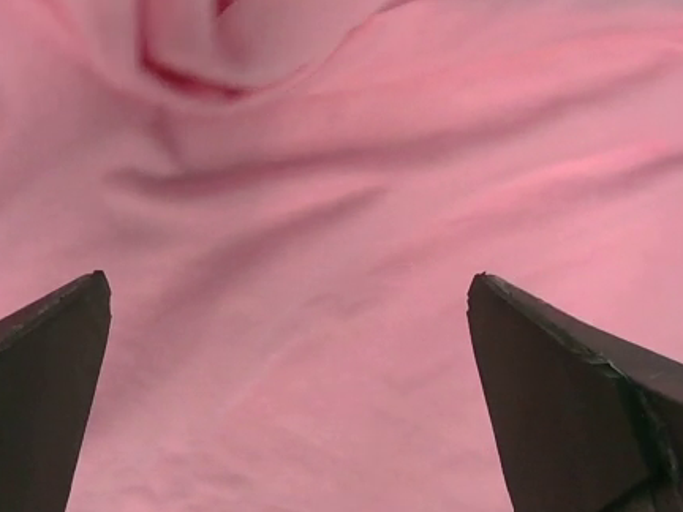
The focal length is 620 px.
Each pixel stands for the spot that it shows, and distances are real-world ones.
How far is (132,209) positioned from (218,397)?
0.088 meters

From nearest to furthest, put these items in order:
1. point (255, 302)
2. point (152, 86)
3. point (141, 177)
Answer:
point (152, 86) → point (141, 177) → point (255, 302)

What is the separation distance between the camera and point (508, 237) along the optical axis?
0.990 feet

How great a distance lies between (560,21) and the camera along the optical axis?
29.2 cm

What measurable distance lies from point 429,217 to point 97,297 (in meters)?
0.175

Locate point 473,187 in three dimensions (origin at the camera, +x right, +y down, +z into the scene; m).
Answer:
(0.060, -0.032, 0.288)

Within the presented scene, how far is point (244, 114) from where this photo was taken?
0.248 m

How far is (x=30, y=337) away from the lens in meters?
0.102

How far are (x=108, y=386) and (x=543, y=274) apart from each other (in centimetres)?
20.9

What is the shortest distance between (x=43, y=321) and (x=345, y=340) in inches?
7.26

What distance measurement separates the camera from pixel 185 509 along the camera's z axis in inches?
10.56

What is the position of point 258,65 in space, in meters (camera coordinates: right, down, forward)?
(-0.031, -0.070, 0.222)

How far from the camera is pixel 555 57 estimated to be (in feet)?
0.971

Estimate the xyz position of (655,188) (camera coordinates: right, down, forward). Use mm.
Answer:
(162, -35, 330)

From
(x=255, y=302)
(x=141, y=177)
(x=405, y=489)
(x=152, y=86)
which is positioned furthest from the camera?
(x=405, y=489)

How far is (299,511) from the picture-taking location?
11.40 inches

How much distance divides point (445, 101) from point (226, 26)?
0.358 feet

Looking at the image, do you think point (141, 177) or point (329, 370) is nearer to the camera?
point (141, 177)

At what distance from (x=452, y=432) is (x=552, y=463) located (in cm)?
21.2

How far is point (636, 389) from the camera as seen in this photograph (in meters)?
0.084

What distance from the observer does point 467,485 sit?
320 mm

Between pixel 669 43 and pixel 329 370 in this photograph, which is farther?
pixel 669 43

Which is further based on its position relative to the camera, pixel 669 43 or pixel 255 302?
pixel 669 43
